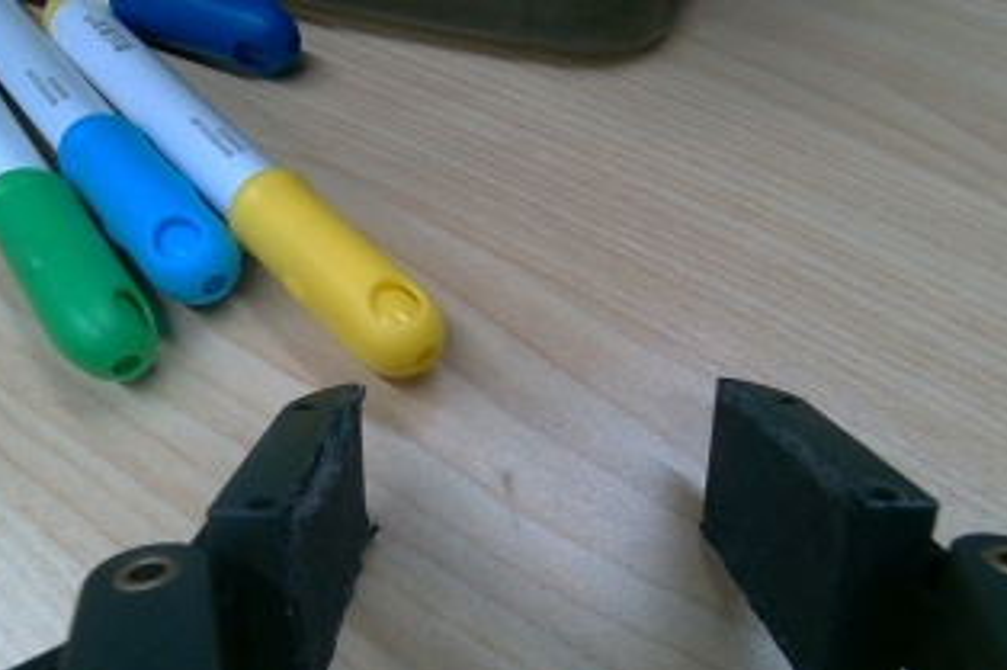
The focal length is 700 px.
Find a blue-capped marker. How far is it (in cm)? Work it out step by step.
Location: (158, 216)
Opposite edges: (62, 164), (118, 116)
Size in the image = √((118 - 62)² + (164 - 116)²) = 74 px
Real size ≈ 1.4 cm
Depth = focal length · real size / size in the image = 700 · 1.4 / 74 = 13.2 cm
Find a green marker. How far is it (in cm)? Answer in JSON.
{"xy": [91, 306], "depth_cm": 11.3}
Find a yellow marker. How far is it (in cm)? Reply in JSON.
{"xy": [341, 277], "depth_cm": 11.5}
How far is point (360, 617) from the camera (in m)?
0.102
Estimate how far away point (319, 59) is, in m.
0.170
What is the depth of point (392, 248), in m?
0.138
